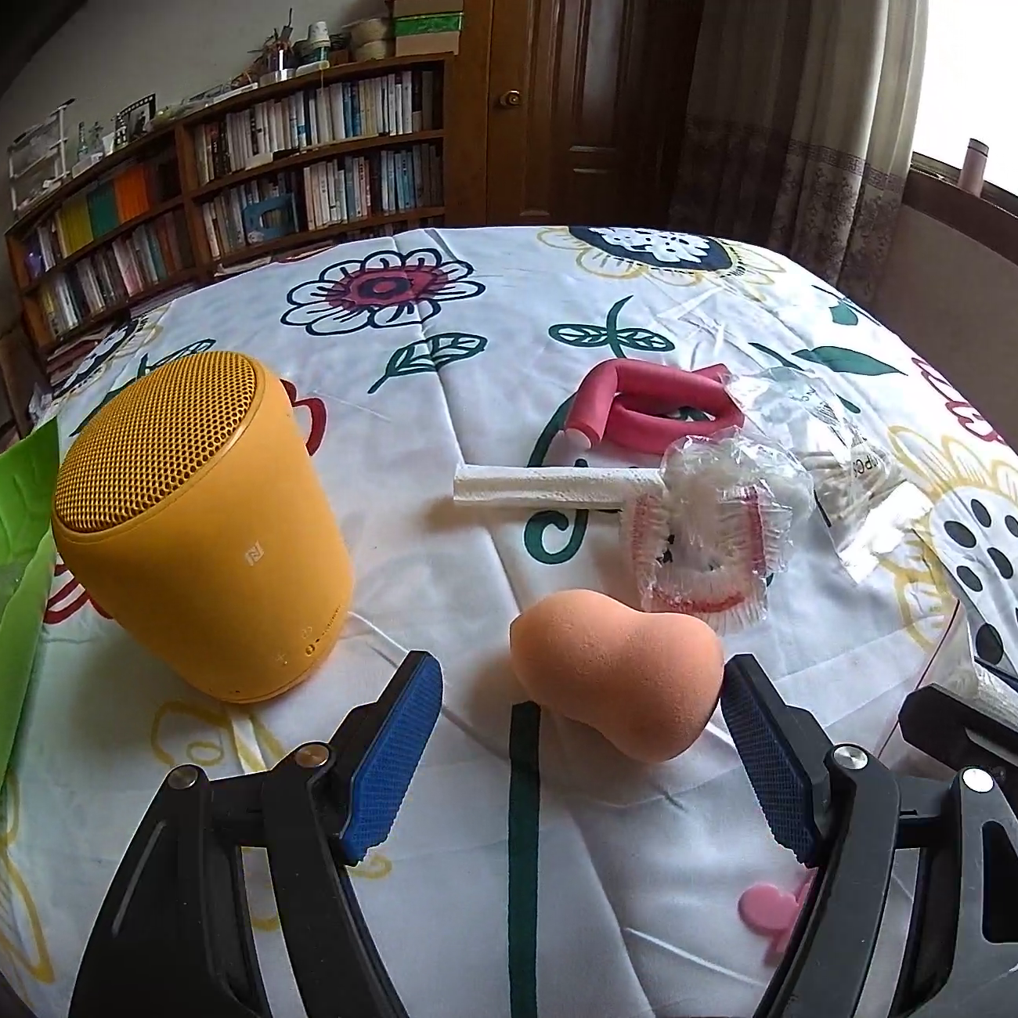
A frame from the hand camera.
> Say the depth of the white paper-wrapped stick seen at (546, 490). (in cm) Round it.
17 centimetres
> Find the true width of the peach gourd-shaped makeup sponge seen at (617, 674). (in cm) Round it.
3 centimetres
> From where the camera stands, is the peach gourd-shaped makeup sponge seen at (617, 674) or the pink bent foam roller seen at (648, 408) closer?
the peach gourd-shaped makeup sponge
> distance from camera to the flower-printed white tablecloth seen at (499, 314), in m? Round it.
0.27 metres
